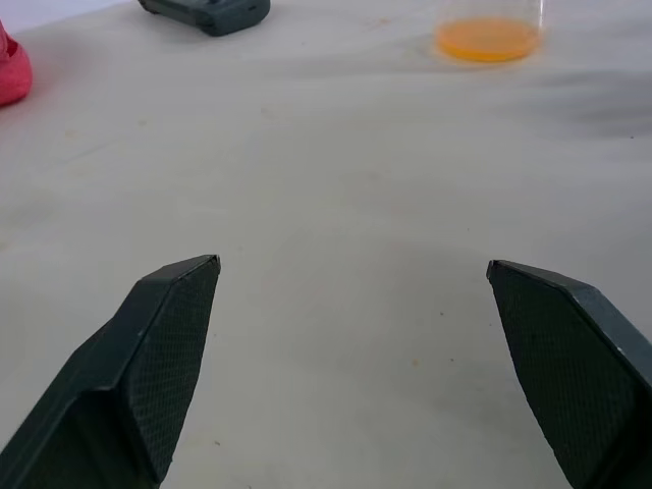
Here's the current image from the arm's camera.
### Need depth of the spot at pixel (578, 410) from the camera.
2.6 in

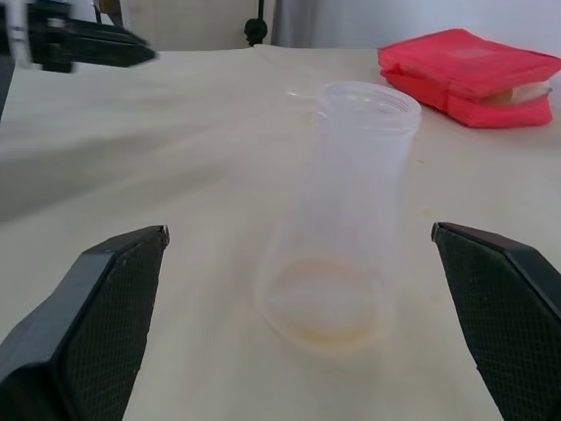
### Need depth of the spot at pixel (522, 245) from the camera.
3.0 in

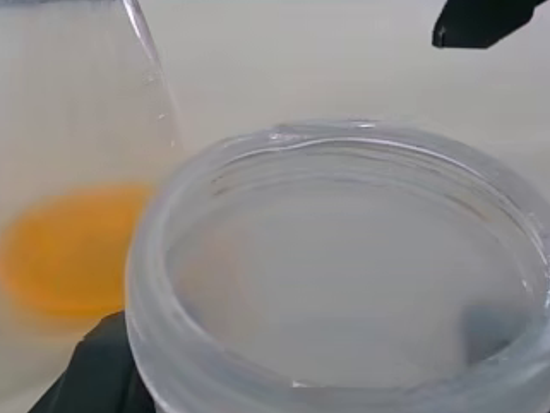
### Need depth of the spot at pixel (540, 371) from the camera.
2.5 in

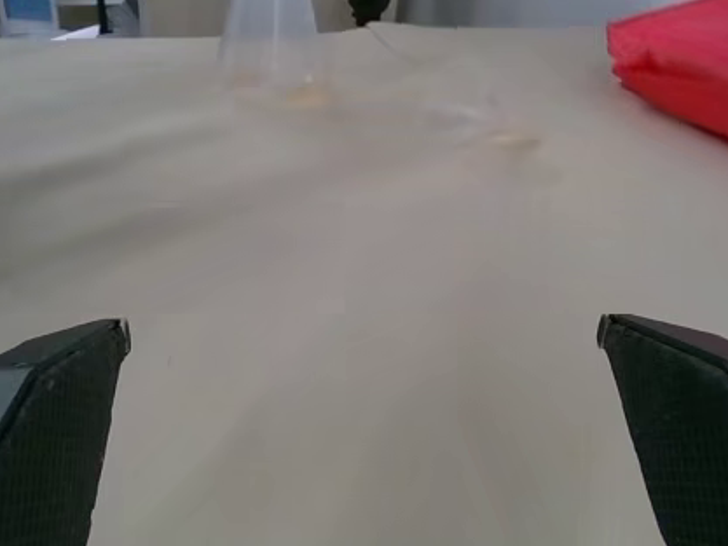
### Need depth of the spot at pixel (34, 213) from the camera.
14.3 in

